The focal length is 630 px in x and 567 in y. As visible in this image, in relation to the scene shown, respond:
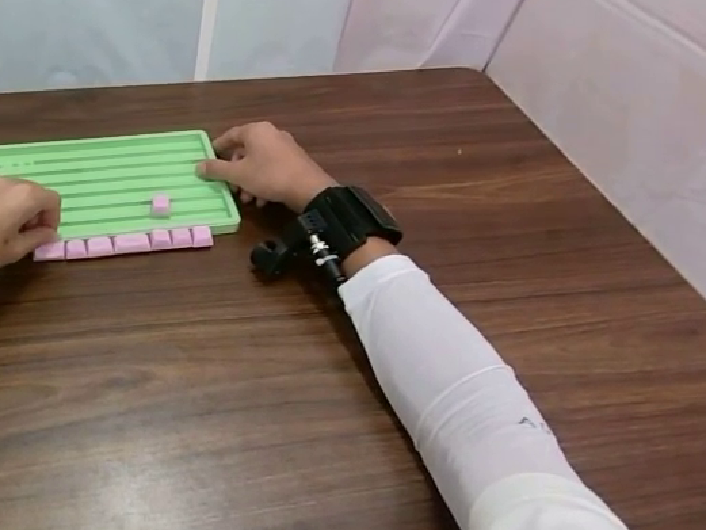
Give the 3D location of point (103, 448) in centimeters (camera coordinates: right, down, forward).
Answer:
(-16.0, 13.7, 38.9)

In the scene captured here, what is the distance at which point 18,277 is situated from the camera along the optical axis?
1.521ft

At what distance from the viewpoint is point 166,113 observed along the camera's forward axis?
2.177ft

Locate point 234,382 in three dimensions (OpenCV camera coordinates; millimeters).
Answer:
(-83, 95, 454)

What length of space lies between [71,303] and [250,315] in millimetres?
144

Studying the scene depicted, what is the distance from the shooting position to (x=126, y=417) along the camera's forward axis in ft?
1.340

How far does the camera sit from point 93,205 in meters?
0.522

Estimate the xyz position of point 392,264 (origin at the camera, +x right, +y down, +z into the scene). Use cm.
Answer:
(2.6, 0.0, 48.5)

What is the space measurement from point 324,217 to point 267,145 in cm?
10.2

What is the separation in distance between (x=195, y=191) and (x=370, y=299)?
0.673 feet

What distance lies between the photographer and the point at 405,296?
1.525ft

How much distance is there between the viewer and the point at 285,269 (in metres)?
0.533

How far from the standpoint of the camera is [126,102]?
66.4 cm

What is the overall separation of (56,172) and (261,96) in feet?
0.930

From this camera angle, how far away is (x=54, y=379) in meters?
0.410

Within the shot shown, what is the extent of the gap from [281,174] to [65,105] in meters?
0.289

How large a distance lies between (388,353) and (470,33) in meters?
0.524

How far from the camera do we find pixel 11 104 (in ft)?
2.033
